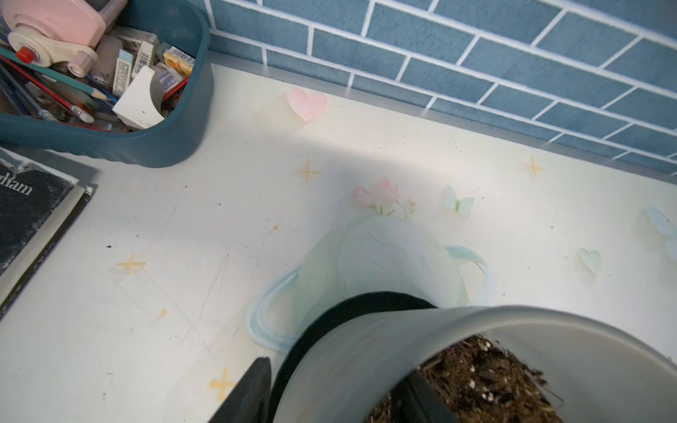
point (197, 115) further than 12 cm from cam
yes
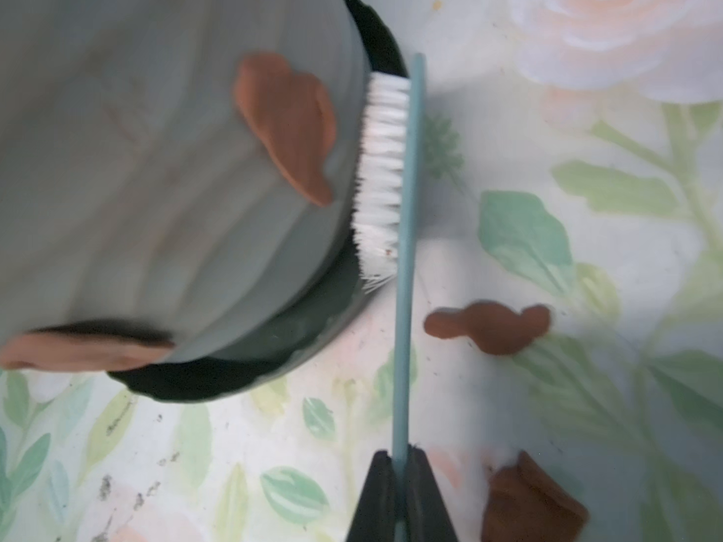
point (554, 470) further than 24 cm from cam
no
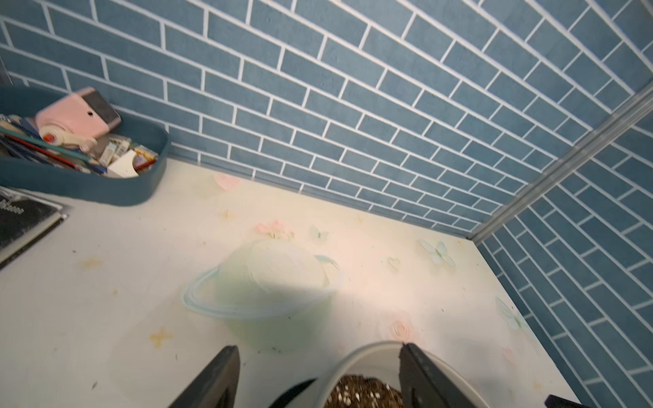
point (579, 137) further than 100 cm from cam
no
